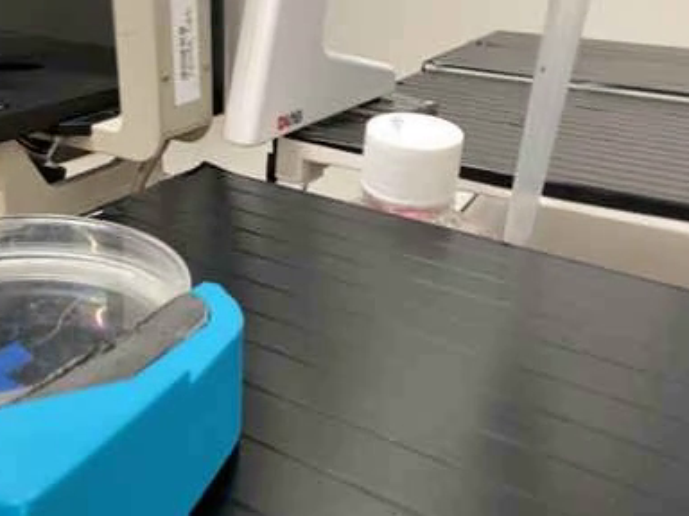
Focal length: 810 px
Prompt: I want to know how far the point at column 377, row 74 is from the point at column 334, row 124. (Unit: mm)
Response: 60 mm.

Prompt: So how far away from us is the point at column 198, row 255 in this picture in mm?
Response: 283 mm.

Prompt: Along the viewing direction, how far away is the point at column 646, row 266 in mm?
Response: 367 mm.

